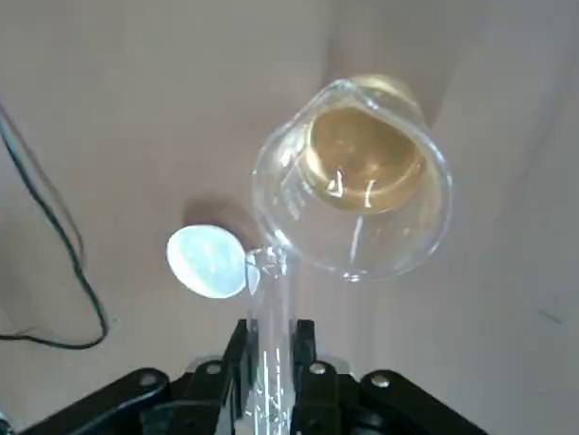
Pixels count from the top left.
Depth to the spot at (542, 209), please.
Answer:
~0.223 m.
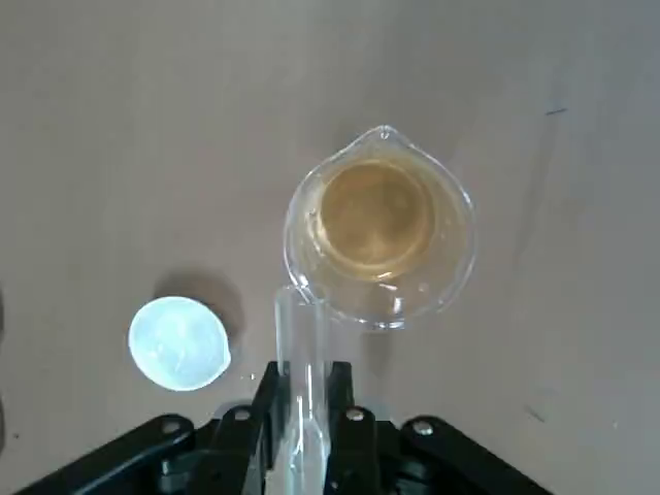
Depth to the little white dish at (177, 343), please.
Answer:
~0.265 m.
